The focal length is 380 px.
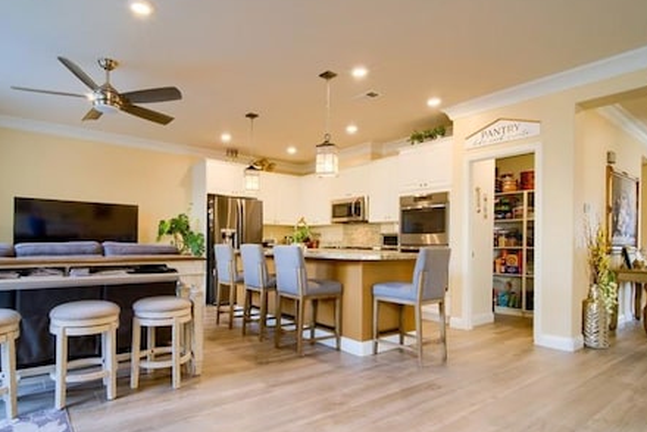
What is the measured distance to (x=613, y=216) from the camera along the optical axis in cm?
498

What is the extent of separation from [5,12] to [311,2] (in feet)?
7.11

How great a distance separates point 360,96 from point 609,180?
3162 millimetres

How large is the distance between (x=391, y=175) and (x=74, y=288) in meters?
4.56

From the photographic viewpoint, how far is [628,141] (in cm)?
557

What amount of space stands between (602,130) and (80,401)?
5792mm

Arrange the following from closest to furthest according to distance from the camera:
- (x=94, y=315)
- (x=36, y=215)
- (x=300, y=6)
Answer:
(x=94, y=315) < (x=300, y=6) < (x=36, y=215)

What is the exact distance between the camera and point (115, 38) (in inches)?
120

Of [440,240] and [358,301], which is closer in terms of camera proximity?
[358,301]

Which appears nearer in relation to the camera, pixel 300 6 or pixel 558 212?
pixel 300 6

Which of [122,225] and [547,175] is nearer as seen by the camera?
[547,175]

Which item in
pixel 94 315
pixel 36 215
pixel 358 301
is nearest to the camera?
pixel 94 315

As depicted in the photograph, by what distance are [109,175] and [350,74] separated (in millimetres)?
4083

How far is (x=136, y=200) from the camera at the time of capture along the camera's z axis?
5.91m

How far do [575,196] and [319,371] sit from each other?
2969mm

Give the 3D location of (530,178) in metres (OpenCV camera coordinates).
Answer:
(2.97, -0.51, 5.91)

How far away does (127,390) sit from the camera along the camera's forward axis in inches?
97.3

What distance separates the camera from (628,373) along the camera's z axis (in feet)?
10.4

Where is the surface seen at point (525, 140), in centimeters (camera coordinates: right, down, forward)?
(209, -77, 427)

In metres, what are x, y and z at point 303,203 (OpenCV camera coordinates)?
(-0.43, -0.22, 7.59)

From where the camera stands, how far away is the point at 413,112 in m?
5.03

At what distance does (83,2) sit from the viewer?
256 centimetres

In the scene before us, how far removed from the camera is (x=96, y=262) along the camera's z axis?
231 centimetres
